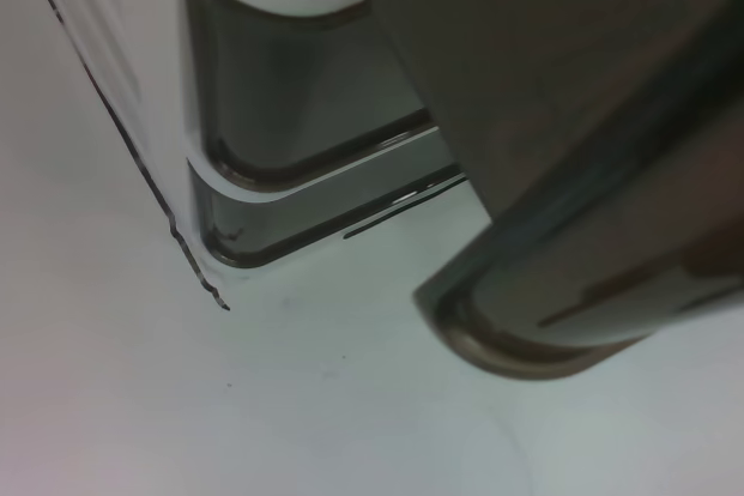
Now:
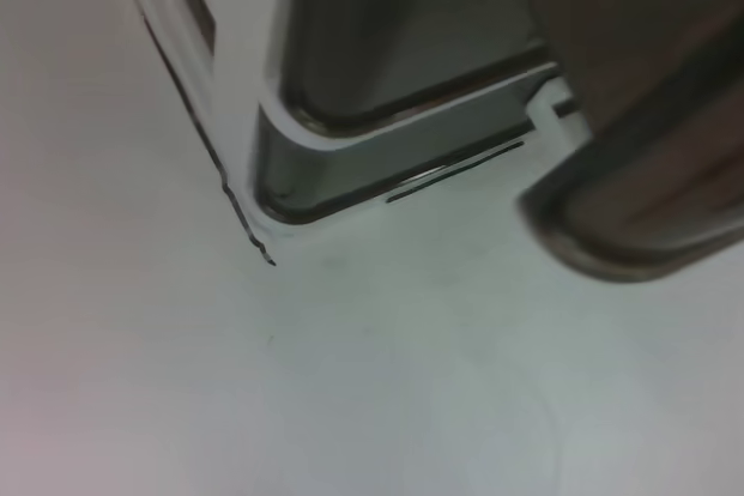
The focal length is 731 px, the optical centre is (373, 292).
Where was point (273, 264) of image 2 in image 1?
[227, 309]
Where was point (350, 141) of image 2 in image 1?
[283, 194]
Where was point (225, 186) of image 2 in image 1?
[174, 229]
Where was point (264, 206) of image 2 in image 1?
[213, 251]
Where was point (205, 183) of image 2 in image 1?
[152, 228]
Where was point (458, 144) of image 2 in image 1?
[410, 178]
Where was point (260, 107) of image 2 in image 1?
[188, 160]
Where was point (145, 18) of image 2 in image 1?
[83, 60]
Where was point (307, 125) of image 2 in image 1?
[234, 180]
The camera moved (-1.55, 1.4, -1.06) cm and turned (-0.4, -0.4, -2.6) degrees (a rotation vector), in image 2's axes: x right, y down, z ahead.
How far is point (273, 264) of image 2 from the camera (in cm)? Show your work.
Match in image 1: (227, 309)
Lens distortion: small
Corrected for the turn = (227, 309) rotated by (0.4, 0.4, 2.6) degrees = (232, 297)
Shift in x = 232 - 273 = -41 px
Pixels from centre = 232 - 373 = -141 px
Depth = (focal length * move right - pixels from centre * move ahead) / shift = (731 * (-1.55) - (-141) * (-1.06)) / (-41) = (-1133.05 - 149.46) / (-41) = -1282.51 / (-41) = 31.3 cm
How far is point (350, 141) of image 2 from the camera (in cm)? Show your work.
Match in image 1: (283, 194)
Lens distortion: small
Corrected for the turn = (283, 194) rotated by (0.4, 0.4, 2.6) degrees = (293, 185)
Shift in x = 293 - 350 = -57 px
Pixels from centre = 293 - 373 = -80 px
Depth = (focal length * move right - pixels from centre * move ahead) / shift = (731 * (-1.55) - (-80) * (-1.06)) / (-57) = (-1133.05 - 84.8) / (-57) = -1217.85 / (-57) = 21.4 cm
